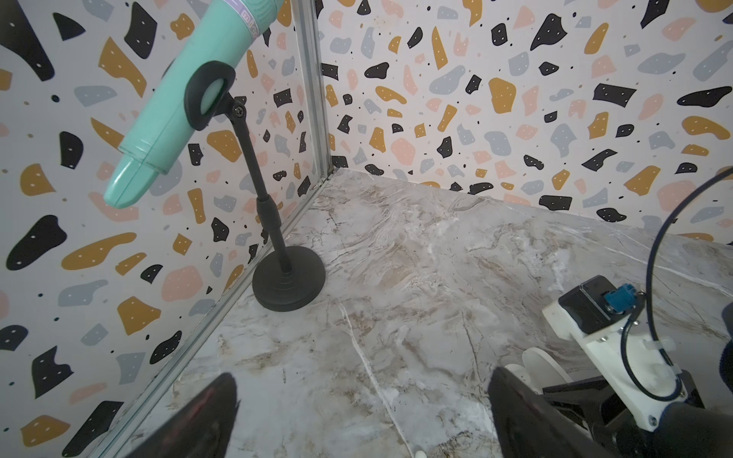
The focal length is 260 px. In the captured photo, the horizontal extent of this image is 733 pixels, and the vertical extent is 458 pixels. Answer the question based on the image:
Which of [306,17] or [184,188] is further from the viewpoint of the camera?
[306,17]

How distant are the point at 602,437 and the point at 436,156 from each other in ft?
1.57

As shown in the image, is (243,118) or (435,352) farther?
(435,352)

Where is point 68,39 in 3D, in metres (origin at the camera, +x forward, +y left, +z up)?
(0.225, 0.259, 0.165)

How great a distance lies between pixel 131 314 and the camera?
322mm

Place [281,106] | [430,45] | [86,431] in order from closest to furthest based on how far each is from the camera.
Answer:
[86,431]
[430,45]
[281,106]

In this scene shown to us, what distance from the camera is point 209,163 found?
37.4 cm

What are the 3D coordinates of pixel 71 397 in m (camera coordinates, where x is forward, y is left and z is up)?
(0.285, 0.326, -0.168)

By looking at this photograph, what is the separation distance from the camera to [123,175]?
0.18 meters

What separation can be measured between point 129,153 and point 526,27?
1.693 feet

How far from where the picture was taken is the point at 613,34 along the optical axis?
1.172ft

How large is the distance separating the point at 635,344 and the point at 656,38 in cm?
41.7

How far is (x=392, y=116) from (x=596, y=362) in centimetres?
48.5

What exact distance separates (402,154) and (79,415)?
62.7 cm

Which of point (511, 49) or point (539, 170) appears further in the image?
point (539, 170)

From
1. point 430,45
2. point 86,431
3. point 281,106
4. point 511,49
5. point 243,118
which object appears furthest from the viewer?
point 281,106

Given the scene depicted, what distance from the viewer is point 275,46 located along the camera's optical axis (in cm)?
42.8

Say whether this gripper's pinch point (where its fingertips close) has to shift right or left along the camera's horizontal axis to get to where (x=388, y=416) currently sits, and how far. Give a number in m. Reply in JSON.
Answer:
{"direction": "right", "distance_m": 0.030}

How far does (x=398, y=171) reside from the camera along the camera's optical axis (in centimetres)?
61.1

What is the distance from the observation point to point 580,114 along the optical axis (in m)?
0.42

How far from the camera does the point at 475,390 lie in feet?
1.00

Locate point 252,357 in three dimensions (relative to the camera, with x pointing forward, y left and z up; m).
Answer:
(0.336, 0.145, -0.147)

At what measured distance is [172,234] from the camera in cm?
34.9

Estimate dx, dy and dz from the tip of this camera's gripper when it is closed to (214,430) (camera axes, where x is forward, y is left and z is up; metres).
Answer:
(-0.015, 0.046, -0.006)

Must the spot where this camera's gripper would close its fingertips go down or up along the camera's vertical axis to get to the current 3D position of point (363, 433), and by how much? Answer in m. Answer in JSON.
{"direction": "down", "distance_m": 0.150}

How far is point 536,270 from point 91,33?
24.00 inches

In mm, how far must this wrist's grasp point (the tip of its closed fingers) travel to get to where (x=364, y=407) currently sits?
242
